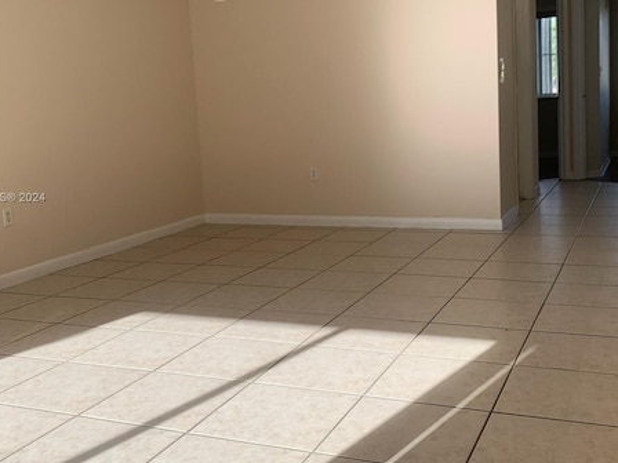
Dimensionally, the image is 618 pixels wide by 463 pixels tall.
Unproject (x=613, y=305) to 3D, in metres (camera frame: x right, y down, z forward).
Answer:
(1.43, 0.35, 3.53)

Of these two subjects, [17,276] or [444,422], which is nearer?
[444,422]

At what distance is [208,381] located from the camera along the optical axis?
288cm

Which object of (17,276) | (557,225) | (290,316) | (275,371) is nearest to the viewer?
(275,371)

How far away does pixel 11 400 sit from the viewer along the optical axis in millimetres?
2792

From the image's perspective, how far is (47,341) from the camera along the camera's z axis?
3.49 metres

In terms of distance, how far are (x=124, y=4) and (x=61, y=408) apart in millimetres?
3709

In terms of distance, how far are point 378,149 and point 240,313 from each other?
2.56 metres

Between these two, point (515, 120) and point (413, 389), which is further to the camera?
point (515, 120)

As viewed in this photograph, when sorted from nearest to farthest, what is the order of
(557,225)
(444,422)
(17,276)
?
(444,422), (17,276), (557,225)

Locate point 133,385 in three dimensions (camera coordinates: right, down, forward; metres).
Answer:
(-0.67, 0.58, 2.88)

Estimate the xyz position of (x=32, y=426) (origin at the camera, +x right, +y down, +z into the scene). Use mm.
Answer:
(-934, 658, 2557)

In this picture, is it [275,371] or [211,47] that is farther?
[211,47]

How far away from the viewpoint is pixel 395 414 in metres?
2.48

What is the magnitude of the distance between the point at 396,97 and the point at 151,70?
6.39 feet

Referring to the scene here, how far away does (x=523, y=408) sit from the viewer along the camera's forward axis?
8.07 feet

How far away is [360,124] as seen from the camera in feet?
19.5

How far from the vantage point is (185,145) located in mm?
6327

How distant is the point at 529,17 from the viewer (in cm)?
677

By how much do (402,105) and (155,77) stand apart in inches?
77.7

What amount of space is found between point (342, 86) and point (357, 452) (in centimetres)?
413

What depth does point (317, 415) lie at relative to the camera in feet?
8.22

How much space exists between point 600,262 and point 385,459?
8.81 feet
